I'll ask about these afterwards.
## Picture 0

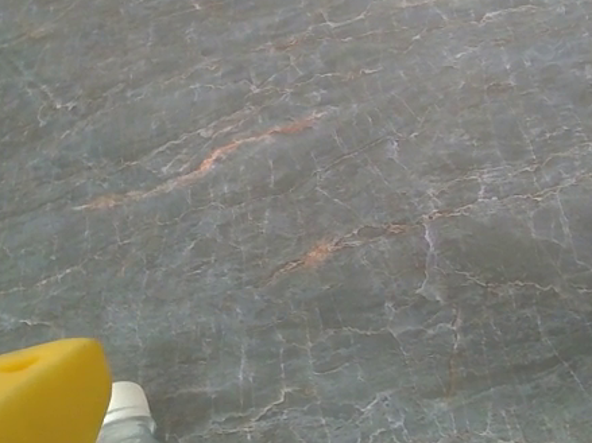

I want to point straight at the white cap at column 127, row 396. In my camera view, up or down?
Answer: The answer is down.
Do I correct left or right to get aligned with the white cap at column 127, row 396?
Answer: I'm going with left.
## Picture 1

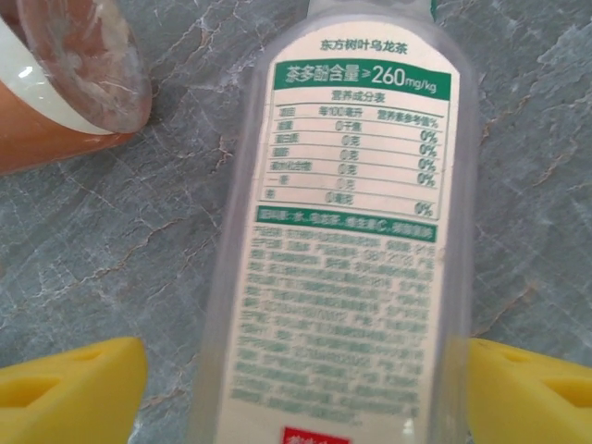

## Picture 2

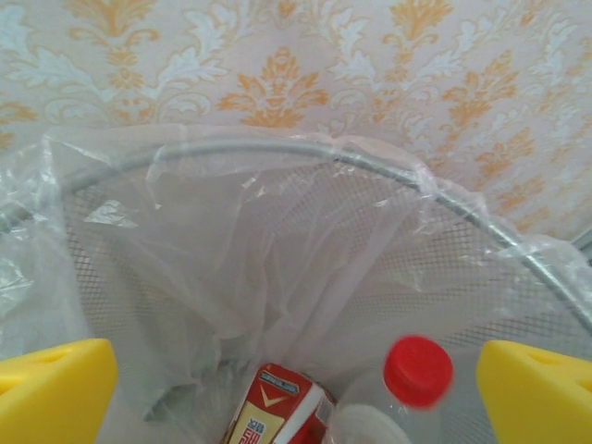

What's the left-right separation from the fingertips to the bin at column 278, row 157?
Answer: Estimate: 0.4 inches to the left.
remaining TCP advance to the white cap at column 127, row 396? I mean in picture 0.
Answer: About 3.6 inches, forward only.
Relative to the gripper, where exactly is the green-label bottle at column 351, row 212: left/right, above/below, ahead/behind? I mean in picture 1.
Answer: Shift 0.4 inches to the right, 1.7 inches up and 0.1 inches back.
